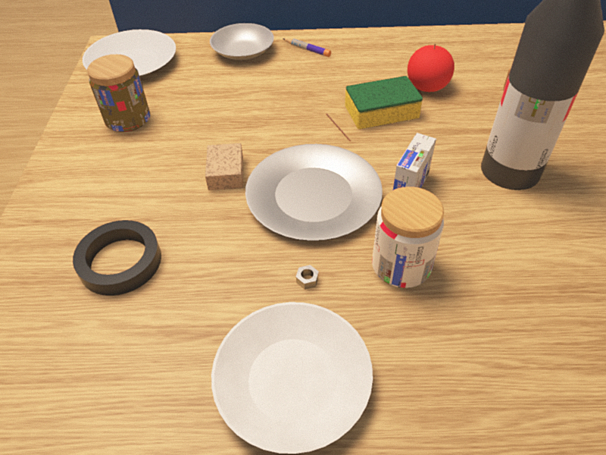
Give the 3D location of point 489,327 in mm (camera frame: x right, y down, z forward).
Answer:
(221, 118, 613)

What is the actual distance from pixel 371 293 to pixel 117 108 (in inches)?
19.86

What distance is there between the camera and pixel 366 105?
2.761ft

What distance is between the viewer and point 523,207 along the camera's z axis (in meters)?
0.740

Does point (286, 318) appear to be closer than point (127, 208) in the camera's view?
Yes

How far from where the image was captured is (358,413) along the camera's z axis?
1.717ft

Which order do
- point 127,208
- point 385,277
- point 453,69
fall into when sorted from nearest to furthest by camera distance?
1. point 385,277
2. point 127,208
3. point 453,69

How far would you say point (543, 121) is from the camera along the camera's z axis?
670mm

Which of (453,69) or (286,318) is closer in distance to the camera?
(286,318)

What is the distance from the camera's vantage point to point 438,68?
2.870ft

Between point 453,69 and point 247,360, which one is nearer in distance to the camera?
point 247,360

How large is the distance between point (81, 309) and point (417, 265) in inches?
16.30

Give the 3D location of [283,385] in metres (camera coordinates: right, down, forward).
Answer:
(-0.021, 0.173, 0.567)

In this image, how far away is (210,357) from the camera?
59.5cm

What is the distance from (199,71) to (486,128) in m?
0.536

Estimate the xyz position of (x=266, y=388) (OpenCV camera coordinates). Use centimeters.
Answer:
(-4.0, 17.5, 56.5)

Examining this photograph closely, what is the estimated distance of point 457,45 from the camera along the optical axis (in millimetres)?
1033

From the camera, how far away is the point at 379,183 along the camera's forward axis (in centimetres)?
75.7

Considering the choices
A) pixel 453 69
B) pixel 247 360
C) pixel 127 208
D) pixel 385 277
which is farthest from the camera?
pixel 453 69

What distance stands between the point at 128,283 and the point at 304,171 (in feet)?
1.008

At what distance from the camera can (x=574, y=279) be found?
2.151ft

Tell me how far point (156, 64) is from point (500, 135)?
65.5 cm

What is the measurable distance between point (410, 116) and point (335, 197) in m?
0.227
